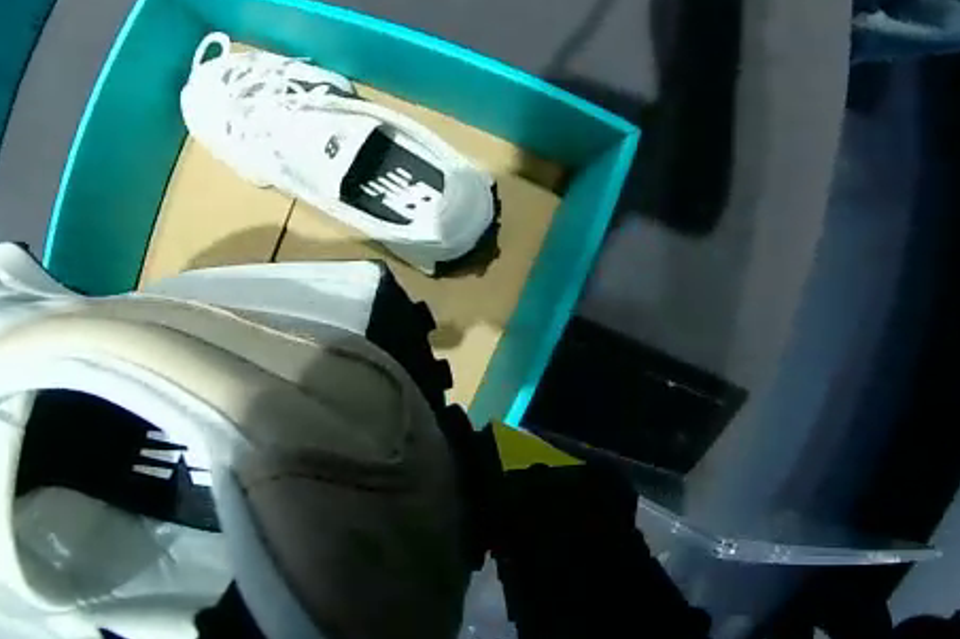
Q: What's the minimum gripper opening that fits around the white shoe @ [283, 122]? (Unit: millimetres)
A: 73 millimetres
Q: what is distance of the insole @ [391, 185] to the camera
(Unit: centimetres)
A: 32.2 centimetres
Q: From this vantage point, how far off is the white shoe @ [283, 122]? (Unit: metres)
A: 0.276 metres
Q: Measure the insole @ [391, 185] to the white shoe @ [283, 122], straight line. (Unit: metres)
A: 0.092 metres
